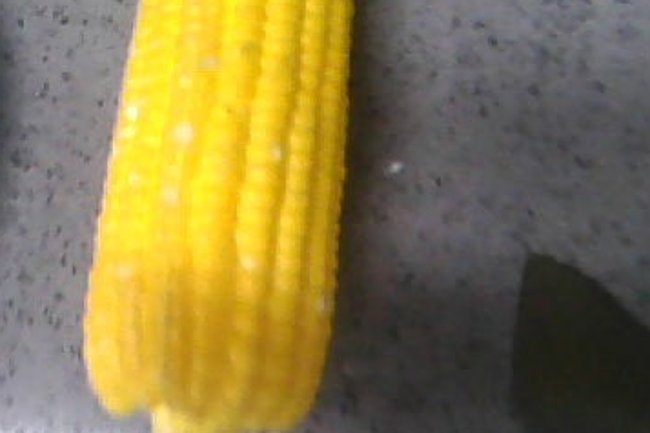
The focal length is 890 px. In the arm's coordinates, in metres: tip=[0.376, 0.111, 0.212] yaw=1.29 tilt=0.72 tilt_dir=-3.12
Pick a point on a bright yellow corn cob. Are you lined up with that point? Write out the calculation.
Bright yellow corn cob: pixel (212, 281)
Spot straight below the gripper: (324, 378)
Gap right in the image ~ -0.017 m
Gap up in the image ~ 0.017 m
Image right, in the arm's axes = (cos(yaw), sin(yaw)) = (cos(1.29), sin(1.29)) = (0.277, 0.961)
Image up, in the arm's axes = (-sin(yaw), cos(yaw)) = (-0.961, 0.277)
Move = gap right * image right + gap up * image up = -0.017 * (0.277, 0.961) + 0.017 * (-0.961, 0.277) = (-0.021, -0.012) m
Goal = tip + move = (0.376, 0.111) + (-0.021, -0.012) = (0.355, 0.099) m
Distance to move = sqrt((-0.021)**2 + (-0.012)**2) = 0.024 m
Lined up (within 0.02 m)? 0.024 >= 0.02, so no
